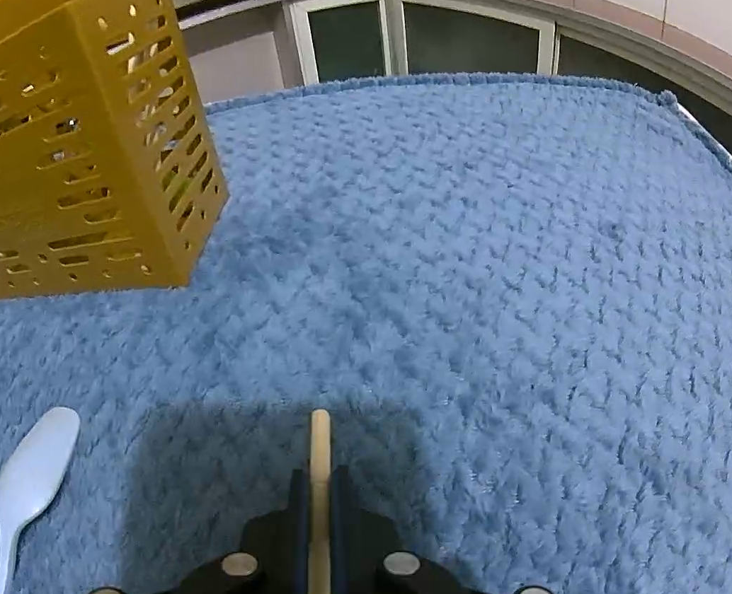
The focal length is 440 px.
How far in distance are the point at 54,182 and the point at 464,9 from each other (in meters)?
1.080

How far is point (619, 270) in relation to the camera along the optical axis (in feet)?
0.575

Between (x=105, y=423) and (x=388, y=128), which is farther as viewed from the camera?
(x=388, y=128)

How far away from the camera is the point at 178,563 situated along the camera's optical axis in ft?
0.331

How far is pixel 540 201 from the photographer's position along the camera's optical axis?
0.209 metres

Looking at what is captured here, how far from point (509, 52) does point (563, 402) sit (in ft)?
3.358

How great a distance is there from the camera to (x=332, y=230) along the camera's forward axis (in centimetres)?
19.6

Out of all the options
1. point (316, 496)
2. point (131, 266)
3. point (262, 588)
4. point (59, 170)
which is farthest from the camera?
point (131, 266)

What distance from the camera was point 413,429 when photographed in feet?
0.425

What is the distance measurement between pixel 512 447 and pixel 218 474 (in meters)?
0.092

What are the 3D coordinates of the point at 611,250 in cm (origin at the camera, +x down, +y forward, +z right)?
(-2.6, 18.4, 11.7)

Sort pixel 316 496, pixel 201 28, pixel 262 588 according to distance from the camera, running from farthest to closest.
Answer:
pixel 201 28 → pixel 316 496 → pixel 262 588

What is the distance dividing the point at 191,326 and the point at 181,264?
3.1cm

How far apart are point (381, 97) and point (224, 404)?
0.257 metres

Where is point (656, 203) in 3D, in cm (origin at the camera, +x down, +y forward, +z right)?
(-6.2, 21.3, 17.2)

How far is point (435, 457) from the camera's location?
0.123 meters

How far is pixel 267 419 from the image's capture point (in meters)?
0.134

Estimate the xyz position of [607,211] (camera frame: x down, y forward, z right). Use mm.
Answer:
(-50, 205, 128)

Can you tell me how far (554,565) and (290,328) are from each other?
120 millimetres

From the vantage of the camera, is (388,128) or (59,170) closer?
(59,170)

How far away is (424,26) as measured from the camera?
3.441 ft

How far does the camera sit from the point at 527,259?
180 millimetres

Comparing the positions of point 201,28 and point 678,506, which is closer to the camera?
point 678,506
